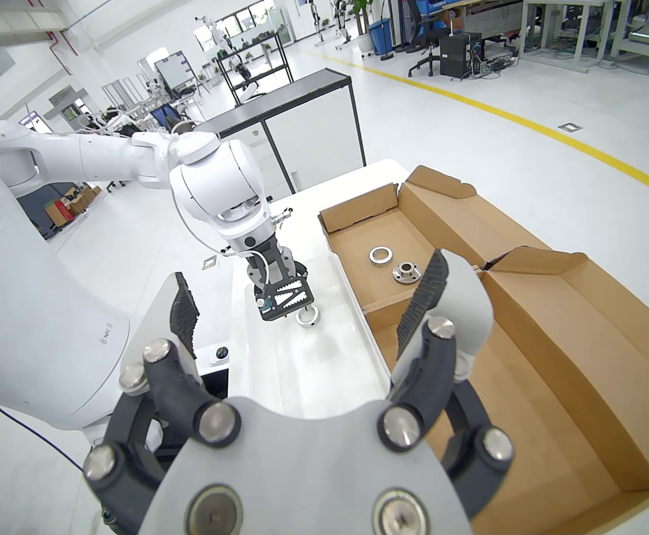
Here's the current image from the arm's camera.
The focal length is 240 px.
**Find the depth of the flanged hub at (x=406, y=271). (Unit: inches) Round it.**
19 in

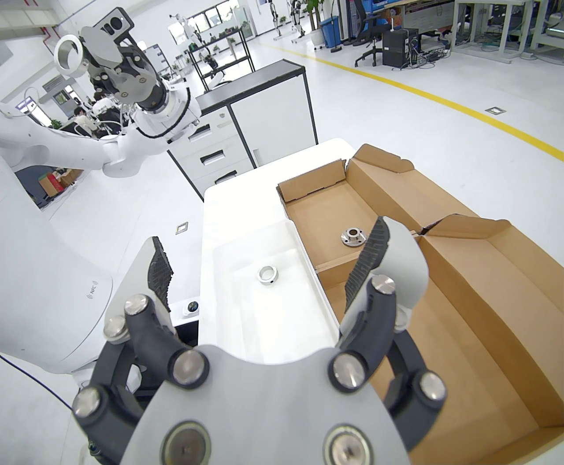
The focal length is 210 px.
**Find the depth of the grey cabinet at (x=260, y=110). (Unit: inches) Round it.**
38 in

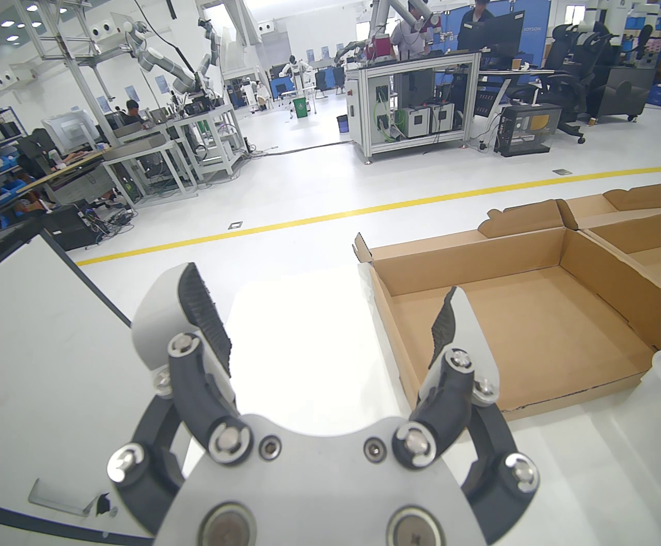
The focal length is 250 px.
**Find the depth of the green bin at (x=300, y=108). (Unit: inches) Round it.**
222 in

